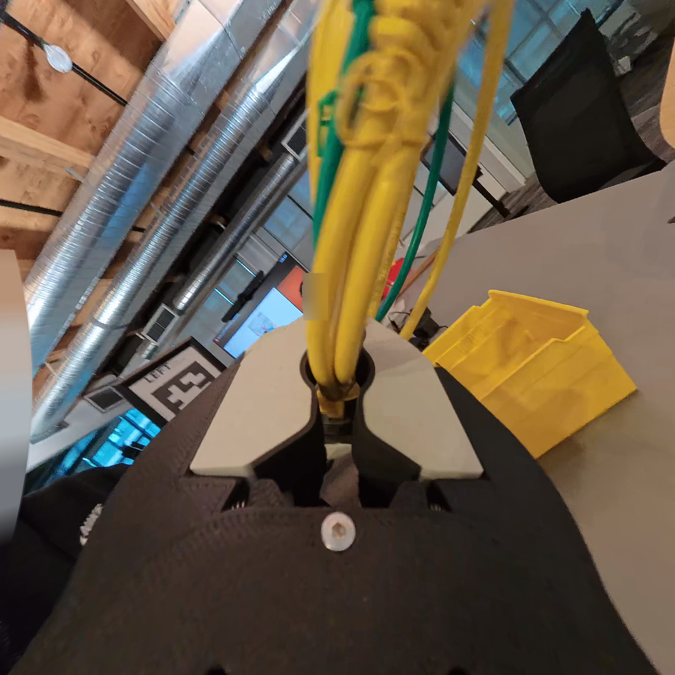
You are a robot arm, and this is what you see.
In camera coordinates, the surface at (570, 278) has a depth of 0.494 metres.
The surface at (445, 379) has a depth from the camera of 0.087 metres.
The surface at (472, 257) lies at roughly 1.110 metres from the camera.
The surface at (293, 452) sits 0.068 metres from the camera.
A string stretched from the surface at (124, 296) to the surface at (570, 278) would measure 4.068 metres.
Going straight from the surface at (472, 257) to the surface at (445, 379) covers 1.182 metres.
